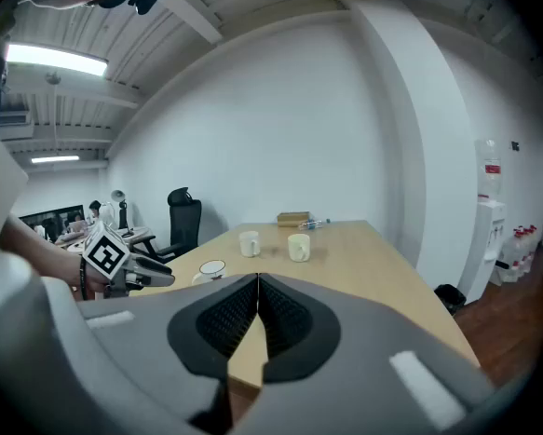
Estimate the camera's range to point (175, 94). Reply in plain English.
Point (175, 94) is at a depth of 1.113 meters.
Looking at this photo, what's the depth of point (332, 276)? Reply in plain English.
The range from the camera to point (332, 276) is 0.433 meters.
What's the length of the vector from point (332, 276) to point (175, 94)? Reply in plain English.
The segment joining point (332, 276) and point (175, 94) has a length of 2.259 meters.
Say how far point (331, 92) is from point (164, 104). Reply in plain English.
Measured in 3D, the distance from point (331, 92) to point (164, 104) is 1.961 meters.
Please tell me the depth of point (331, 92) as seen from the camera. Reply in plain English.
Point (331, 92) lies at roughly 0.768 meters from the camera.
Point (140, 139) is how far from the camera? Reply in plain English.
Seen from the camera, point (140, 139) lies at a depth of 1.476 meters.
